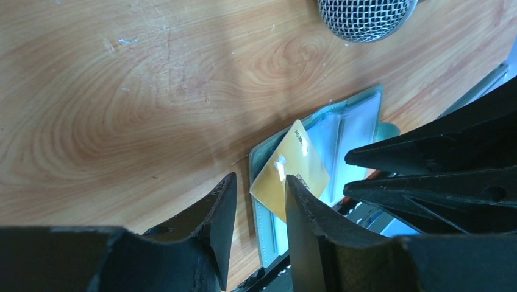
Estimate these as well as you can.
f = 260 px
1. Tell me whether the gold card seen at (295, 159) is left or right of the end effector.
Right.
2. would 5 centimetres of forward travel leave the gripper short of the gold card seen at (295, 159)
No
